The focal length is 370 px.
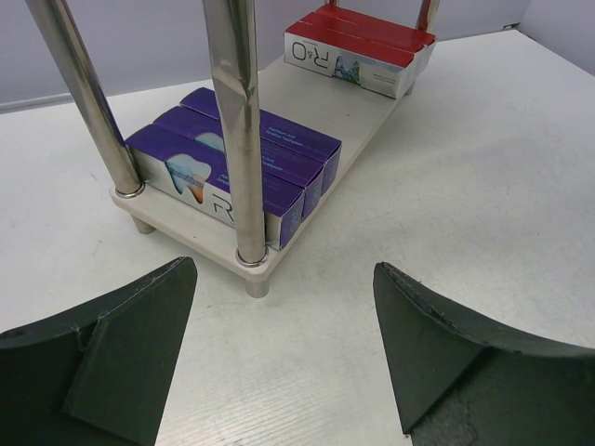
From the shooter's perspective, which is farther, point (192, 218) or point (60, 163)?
point (60, 163)

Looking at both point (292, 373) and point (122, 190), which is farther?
point (122, 190)

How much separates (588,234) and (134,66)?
2.335 feet

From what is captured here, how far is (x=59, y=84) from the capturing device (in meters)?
0.586

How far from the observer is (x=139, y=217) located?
380 millimetres

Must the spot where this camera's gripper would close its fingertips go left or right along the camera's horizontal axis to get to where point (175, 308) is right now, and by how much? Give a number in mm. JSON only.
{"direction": "left", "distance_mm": 36}

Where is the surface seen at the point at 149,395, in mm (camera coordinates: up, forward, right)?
(-48, 103, -42)

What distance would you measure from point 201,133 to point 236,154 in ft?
0.496

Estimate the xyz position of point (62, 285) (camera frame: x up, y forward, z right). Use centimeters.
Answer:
(-6.2, 38.5, -24.7)

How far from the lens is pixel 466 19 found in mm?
793

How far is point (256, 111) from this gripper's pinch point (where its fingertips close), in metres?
0.110

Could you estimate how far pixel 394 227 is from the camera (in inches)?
17.66

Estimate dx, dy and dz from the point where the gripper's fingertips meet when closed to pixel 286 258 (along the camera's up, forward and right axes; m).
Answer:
(-0.019, 0.265, -0.005)

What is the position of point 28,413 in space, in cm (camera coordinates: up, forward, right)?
(-3.0, 5.8, -4.3)

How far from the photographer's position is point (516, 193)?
49.3 centimetres

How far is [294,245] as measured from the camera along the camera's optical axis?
0.426 metres

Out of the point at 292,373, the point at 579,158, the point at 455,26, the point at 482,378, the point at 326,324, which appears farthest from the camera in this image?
the point at 455,26

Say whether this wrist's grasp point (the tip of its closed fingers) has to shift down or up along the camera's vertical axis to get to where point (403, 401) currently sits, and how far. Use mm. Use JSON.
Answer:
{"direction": "down", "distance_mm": 36}

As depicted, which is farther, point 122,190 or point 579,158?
point 579,158

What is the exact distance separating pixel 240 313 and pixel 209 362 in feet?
0.183

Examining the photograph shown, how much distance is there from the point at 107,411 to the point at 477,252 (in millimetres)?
435

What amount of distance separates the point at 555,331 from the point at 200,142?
0.408 meters

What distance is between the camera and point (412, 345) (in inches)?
4.13

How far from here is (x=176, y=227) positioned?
35.8 centimetres

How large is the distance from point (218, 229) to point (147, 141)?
112mm

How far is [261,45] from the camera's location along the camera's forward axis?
0.664 metres

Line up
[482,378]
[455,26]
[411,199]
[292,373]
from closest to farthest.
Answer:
[482,378], [292,373], [411,199], [455,26]
